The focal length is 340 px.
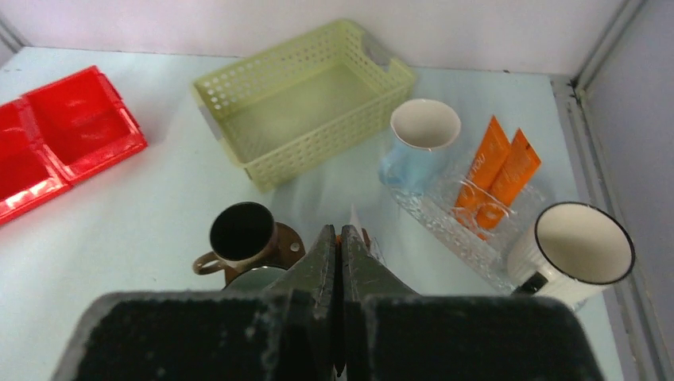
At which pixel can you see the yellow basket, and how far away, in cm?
[262,163], 44.3 cm

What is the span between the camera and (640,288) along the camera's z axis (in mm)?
439

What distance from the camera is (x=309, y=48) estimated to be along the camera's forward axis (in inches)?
23.46

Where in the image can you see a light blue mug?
(417, 147)

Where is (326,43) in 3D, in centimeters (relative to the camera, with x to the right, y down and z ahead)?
(-2.4, -26.6, 60.7)

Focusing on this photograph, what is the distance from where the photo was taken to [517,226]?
0.42m

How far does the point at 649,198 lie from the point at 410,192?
1.033 ft

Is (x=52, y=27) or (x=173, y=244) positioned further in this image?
(x=52, y=27)

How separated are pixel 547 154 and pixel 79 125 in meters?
0.78

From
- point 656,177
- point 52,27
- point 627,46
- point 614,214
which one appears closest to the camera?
point 656,177

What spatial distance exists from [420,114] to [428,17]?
252 millimetres

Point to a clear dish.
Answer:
[445, 218]

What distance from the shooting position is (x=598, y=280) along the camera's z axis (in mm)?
329

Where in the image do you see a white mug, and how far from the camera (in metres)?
(584, 246), 0.358 metres

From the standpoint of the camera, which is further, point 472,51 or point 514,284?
point 472,51

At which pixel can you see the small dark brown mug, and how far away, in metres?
(242,234), 0.381 metres

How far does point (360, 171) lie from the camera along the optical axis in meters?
0.51

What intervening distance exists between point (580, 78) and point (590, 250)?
1.316 feet

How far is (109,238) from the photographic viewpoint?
1.569 feet

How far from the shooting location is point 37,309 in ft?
1.41

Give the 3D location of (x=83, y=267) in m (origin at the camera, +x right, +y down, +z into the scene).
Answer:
(-0.345, 0.102, 0.456)

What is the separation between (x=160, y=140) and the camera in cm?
57.6
